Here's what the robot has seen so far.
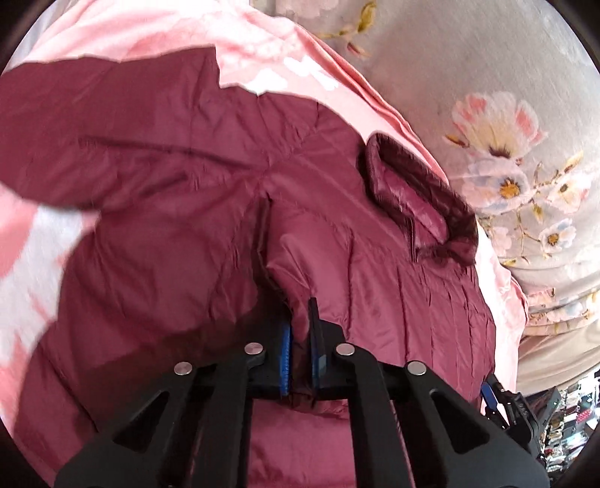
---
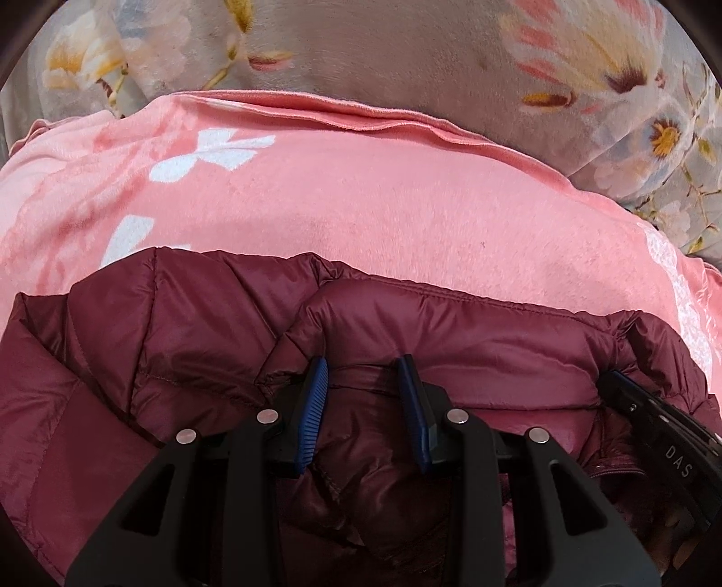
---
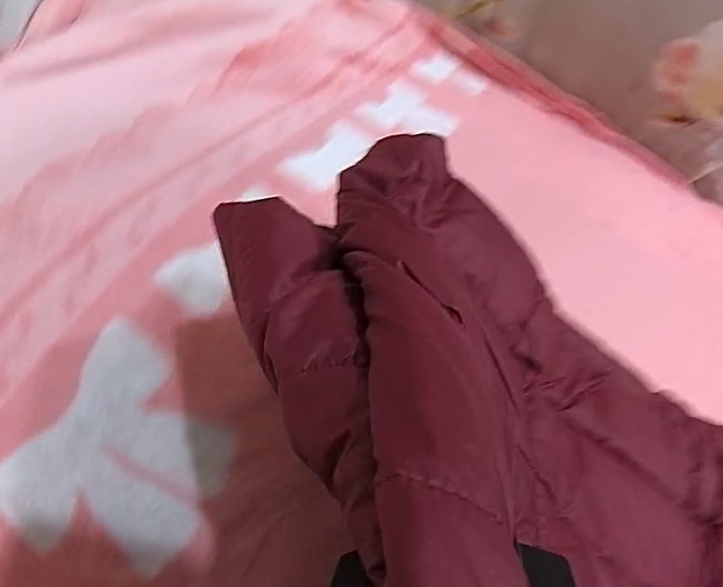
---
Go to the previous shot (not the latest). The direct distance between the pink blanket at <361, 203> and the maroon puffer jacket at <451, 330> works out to 10 cm.
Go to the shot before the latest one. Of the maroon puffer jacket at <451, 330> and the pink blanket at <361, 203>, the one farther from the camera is the pink blanket.
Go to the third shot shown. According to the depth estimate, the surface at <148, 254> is 29 cm from the camera.
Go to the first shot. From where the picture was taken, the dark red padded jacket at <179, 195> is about 12 cm away.
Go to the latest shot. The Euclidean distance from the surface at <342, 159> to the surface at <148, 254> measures 20 cm.
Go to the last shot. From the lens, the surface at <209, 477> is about 21 cm away.
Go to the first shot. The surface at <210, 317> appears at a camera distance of 11 cm.
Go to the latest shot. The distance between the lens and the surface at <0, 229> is 28 cm.
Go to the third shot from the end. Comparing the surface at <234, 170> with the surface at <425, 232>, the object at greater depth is the surface at <425, 232>.
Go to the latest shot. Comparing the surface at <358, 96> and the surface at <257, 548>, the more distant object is the surface at <358, 96>.
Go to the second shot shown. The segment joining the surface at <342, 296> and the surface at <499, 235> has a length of 12 cm.
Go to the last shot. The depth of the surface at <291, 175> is 39 cm.
